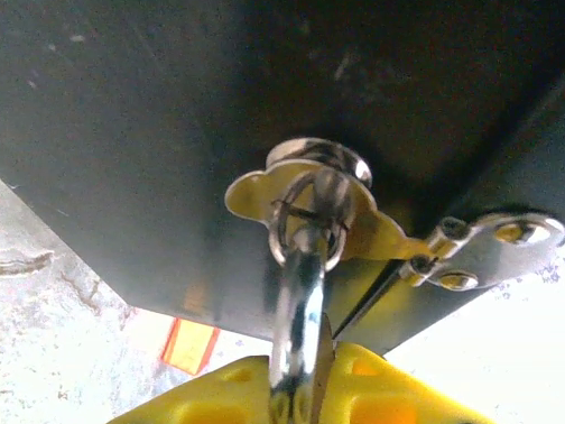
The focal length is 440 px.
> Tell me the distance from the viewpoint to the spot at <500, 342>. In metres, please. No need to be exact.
It's about 0.66 metres away.
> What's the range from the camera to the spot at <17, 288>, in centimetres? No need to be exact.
Estimated at 14 centimetres.
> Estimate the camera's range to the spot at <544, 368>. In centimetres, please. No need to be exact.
65 centimetres from the camera.
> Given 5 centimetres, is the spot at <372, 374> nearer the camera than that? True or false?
False.
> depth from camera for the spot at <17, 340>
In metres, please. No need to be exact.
The spot at <17, 340> sits about 0.15 metres away.
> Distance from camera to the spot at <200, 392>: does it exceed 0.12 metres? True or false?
False.
